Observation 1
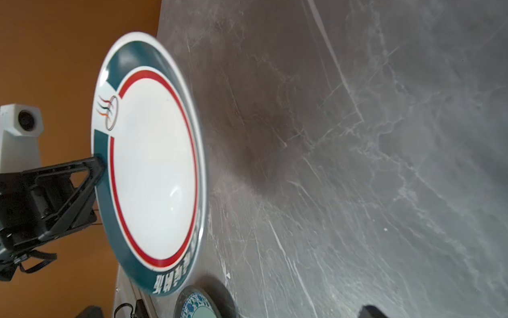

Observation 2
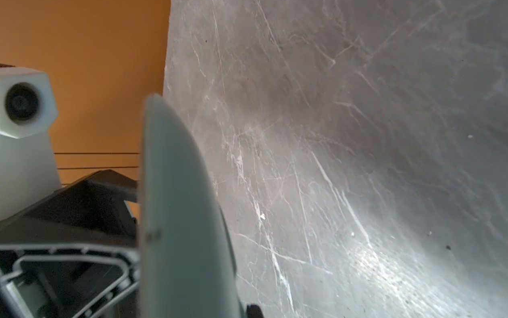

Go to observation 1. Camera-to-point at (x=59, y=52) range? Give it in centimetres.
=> 50 centimeters.
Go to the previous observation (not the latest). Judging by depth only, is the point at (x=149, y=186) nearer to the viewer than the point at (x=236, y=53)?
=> Yes.
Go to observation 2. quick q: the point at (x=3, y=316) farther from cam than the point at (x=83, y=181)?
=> No.
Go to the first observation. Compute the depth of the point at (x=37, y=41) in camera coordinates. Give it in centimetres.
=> 48 centimeters.
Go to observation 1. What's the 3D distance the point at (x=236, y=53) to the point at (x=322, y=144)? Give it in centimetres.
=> 16 centimeters.
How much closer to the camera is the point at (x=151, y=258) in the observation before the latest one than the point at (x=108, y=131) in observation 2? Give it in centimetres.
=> 38 centimeters.
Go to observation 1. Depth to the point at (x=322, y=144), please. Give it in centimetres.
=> 21 centimeters.
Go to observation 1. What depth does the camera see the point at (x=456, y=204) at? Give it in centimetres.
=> 15 centimeters.
